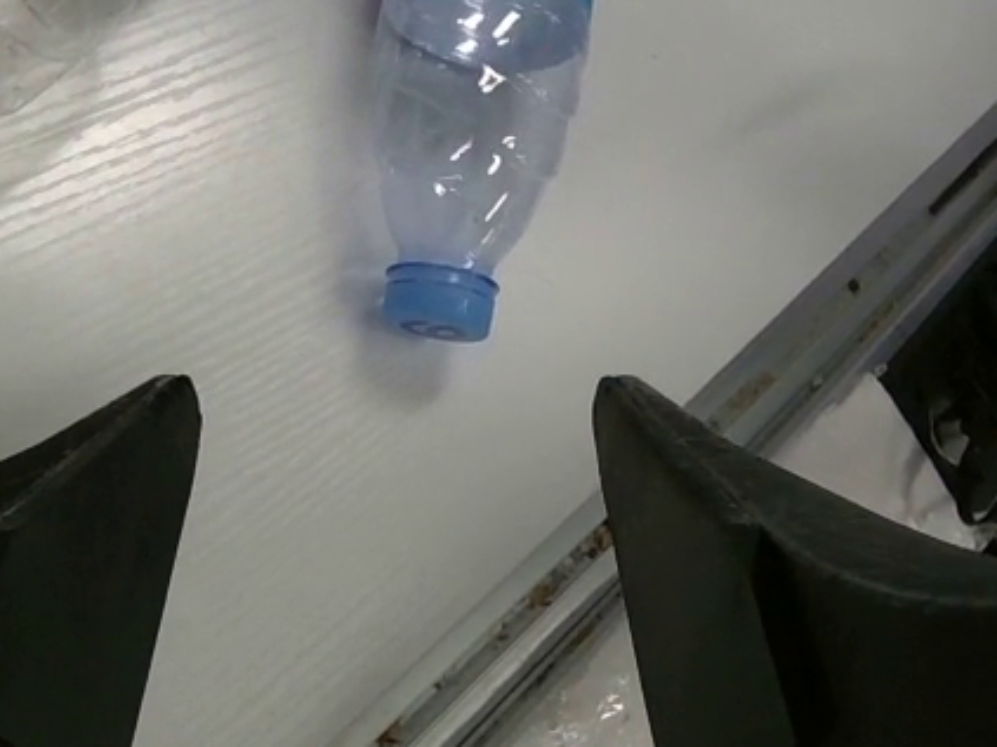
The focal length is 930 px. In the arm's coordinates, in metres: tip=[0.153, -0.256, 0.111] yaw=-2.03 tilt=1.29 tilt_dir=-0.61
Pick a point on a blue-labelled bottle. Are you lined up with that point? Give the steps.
Blue-labelled bottle: pixel (482, 41)
Spot straight below the gripper: (217, 486)
Offset right in the image ≈ 0.052 m
Offset up in the image ≈ 0.119 m
Image right, in the arm's axes = (cos(yaw), sin(yaw)) = (cos(-2.03), sin(-2.03)) = (-0.443, -0.896)
Image up, in the arm's axes = (-sin(yaw), cos(yaw)) = (0.896, -0.443)
Move = offset right × image right + offset up × image up = 0.052 × (-0.443, -0.896) + 0.119 × (0.896, -0.443) = (0.084, -0.099) m
Goal = tip + move = (0.153, -0.256) + (0.084, -0.099) = (0.237, -0.355) m
Length of the move = √(0.084² + (-0.099)²) = 0.130 m
Lined up (within 0.02 m)? 0.130 ≥ 0.02, so no
